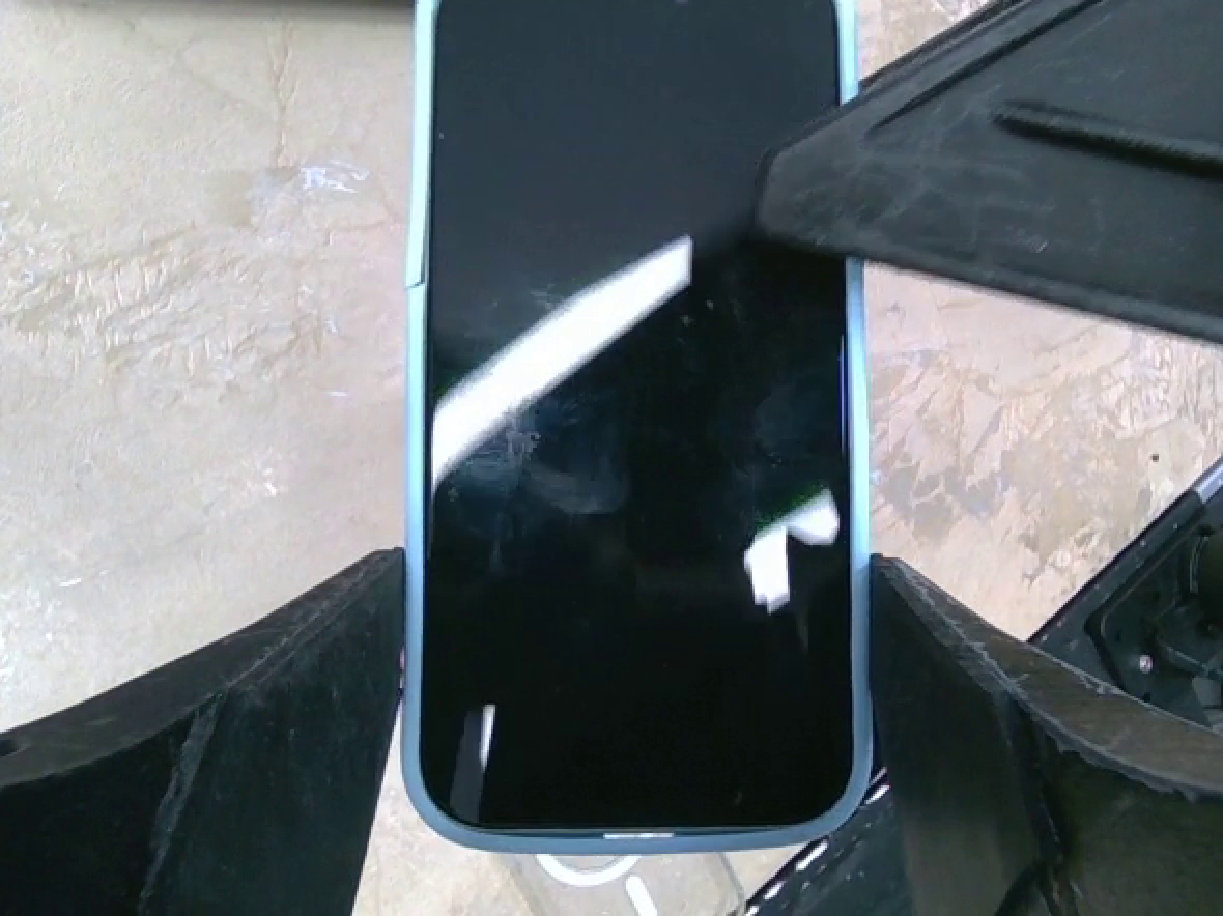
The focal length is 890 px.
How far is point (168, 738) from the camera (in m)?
0.08
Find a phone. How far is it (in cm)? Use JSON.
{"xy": [637, 713], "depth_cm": 14.0}
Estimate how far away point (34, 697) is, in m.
0.28
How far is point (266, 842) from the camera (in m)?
0.09
